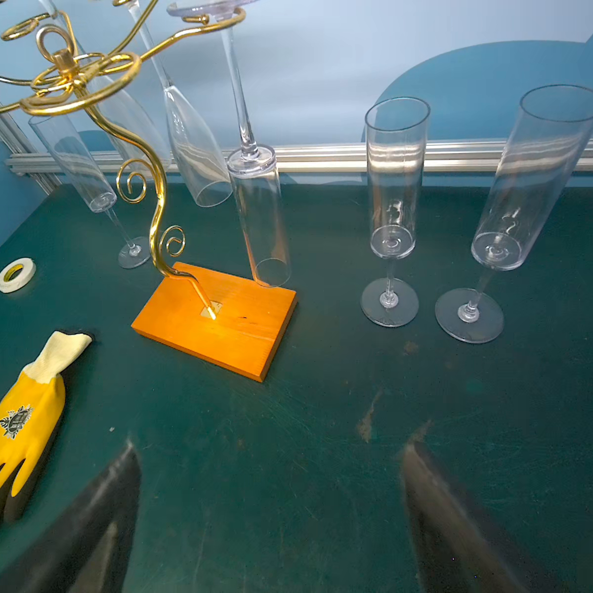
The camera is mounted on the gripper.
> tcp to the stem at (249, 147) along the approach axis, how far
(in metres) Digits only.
0.245
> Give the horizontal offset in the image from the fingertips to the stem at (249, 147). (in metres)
0.014 to the left
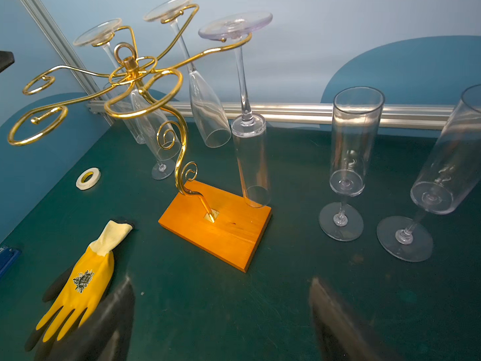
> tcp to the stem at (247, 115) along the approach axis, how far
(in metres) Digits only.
0.214
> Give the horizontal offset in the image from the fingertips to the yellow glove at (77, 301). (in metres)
0.259 to the left
